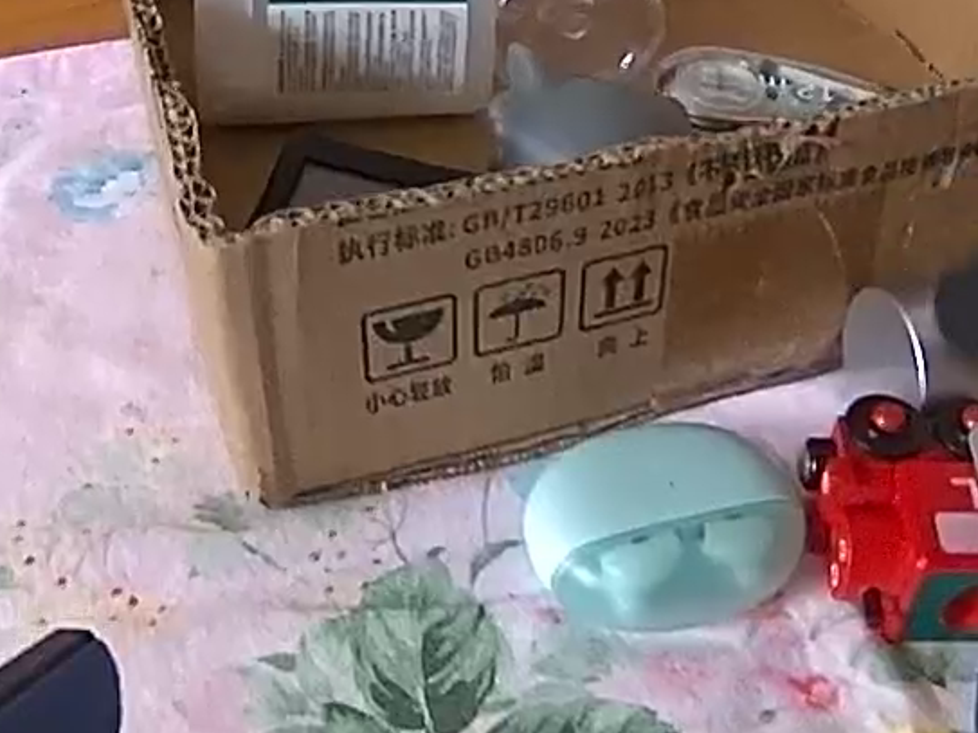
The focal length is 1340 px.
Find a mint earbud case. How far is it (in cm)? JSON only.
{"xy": [665, 524], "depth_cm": 27.4}
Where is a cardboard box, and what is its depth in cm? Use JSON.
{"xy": [566, 290], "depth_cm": 28.7}
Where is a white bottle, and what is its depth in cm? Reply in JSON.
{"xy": [350, 29], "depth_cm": 35.5}
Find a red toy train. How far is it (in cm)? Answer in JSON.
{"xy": [899, 515], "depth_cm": 27.6}
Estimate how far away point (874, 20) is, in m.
0.460
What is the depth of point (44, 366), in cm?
33.0
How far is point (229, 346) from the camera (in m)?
0.263
